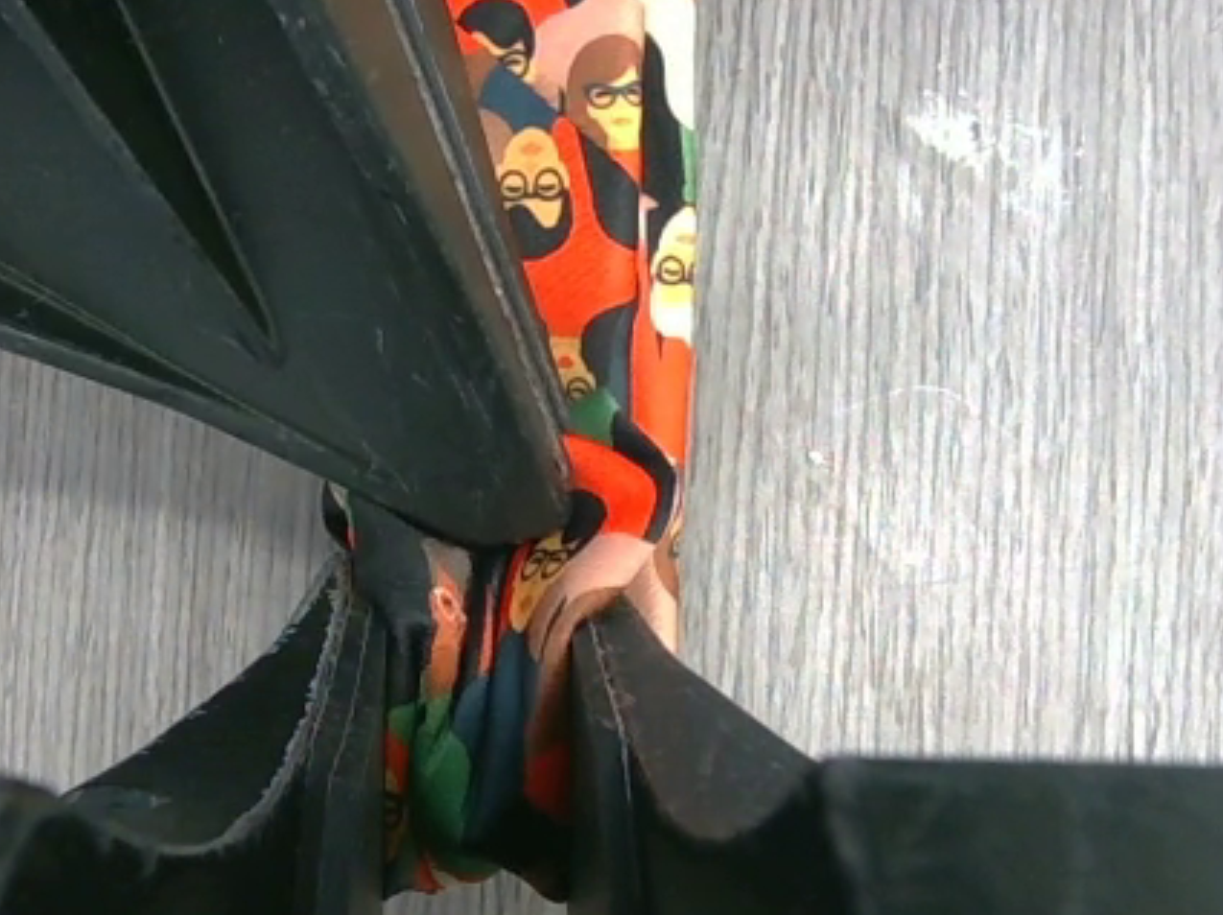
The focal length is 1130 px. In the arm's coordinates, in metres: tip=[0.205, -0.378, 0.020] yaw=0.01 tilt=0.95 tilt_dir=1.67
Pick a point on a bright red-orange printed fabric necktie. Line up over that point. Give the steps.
Bright red-orange printed fabric necktie: at (574, 76)
Where the gripper would land: (478, 590)
Error right in the picture ≈ 0.014 m
Error up in the picture ≈ 0.062 m
Picture right, in the arm's axes = (cos(yaw), sin(yaw)) = (cos(0.01), sin(0.01)) = (1.000, 0.010)
Picture up, in the arm's axes = (-sin(yaw), cos(yaw)) = (-0.010, 1.000)
Move = error right * picture right + error up * picture up = 0.014 * (1.000, 0.010) + 0.062 * (-0.010, 1.000) = (0.013, 0.062) m
Target = tip + move = (0.205, -0.378) + (0.013, 0.062) = (0.218, -0.316) m
Distance to move = sqrt(0.013^2 + 0.062^2) = 0.063 m
Lined up before moving (within 0.02 m)? 0.063 >= 0.02, so no
